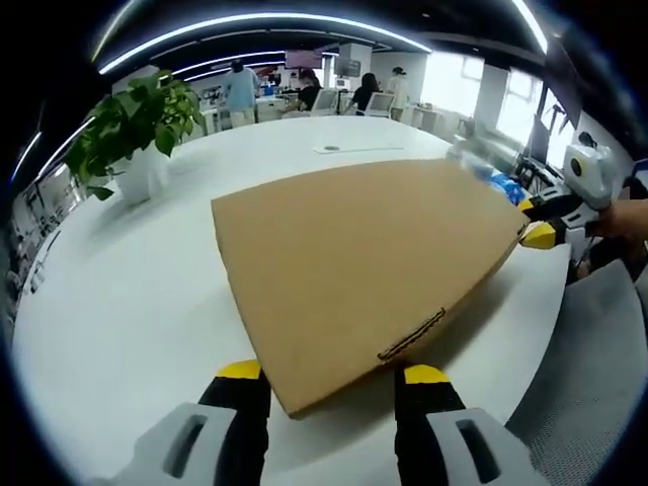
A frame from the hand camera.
[INFO] the spot at pixel (292,281) range from camera (metres): 0.094
[INFO] the spot at pixel (436,361) observed depth (metres): 0.159
[INFO] distance the spot at pixel (217,206) to the flat brown cardboard shoe box at pixel (354,263) (metres): 0.108
[INFO] greater camera distance (the spot at pixel (217,206), the flat brown cardboard shoe box at pixel (354,263)): spot at pixel (217,206)
[INFO] more distant: the spot at pixel (448,201) or the spot at pixel (319,263): spot at pixel (448,201)
[INFO] the spot at pixel (330,225) camera distance (metres): 0.121
[INFO] est. distance the spot at pixel (319,263) to the spot at pixel (448,201) (metres): 0.126
[INFO] the spot at pixel (383,136) depth (from camera) (metres): 0.661
